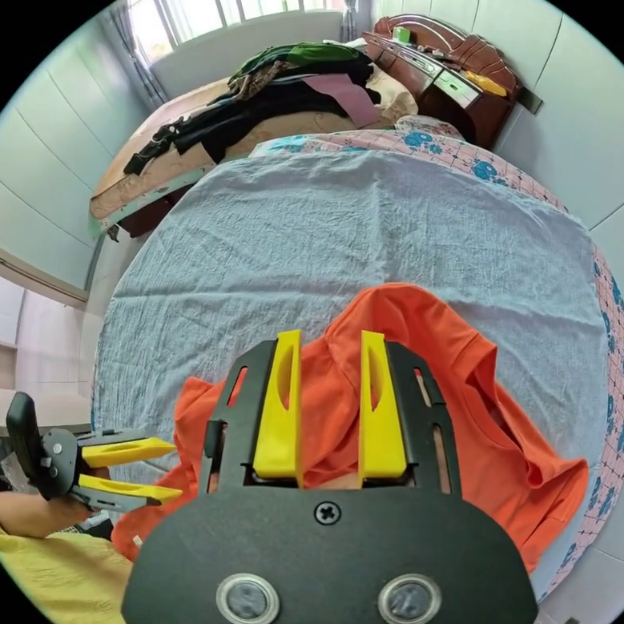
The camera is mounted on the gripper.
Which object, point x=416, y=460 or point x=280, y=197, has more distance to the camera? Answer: Point x=280, y=197 is farther.
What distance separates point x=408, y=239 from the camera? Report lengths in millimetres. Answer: About 258 millimetres.
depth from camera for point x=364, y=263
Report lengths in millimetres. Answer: It's 254 millimetres away.
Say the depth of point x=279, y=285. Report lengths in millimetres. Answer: Close to 259 millimetres.
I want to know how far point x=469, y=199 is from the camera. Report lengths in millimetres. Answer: 265 millimetres from the camera.
